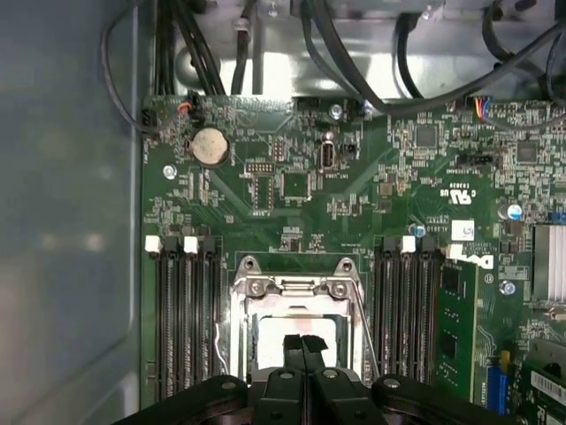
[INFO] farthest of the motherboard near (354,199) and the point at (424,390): the motherboard near (354,199)
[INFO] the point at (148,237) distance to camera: 7.3 inches
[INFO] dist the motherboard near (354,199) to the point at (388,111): 2.0 inches
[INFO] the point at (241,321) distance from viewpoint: 7.9 inches
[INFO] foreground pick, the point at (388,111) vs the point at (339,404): the point at (339,404)
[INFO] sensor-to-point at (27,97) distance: 4.6 inches
